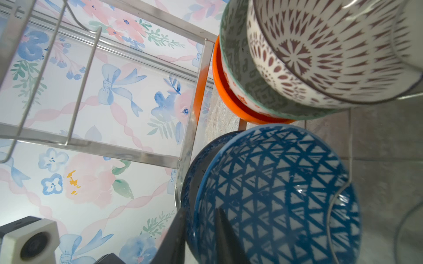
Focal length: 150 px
(1) Tell me if the green-white geometric bowl at (237, 68) is beyond 2.8 inches from the camera. (Y/N)
Solution: Y
(2) Distance of the spot at (362, 166) from the lens? No need to be exact. Write numbers in words.
Solution: five inches
(3) Camera distance of the white dark-lattice bowl at (332, 52)? No need to be exact. Write numbers in words.
Solution: five inches
(4) Camera-wise, the spot at (127, 119) or the spot at (196, 112), which is closer?
Solution: the spot at (196, 112)
(5) Estimate how far from the lens the spot at (95, 26) is. No need to be exact. Write numbers in words.
Solution: nineteen inches
